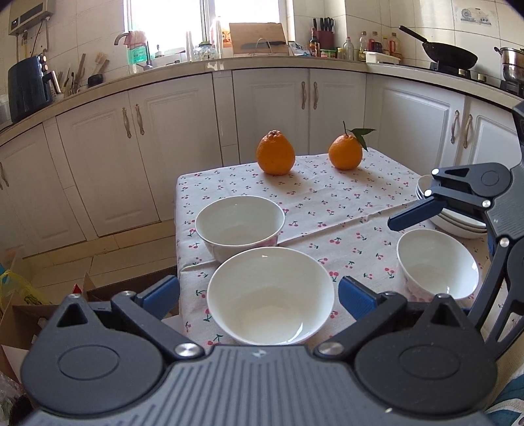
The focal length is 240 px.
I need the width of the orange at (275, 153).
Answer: Around 87 mm
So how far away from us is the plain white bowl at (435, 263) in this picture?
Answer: Around 250 mm
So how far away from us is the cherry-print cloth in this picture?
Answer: Around 389 mm
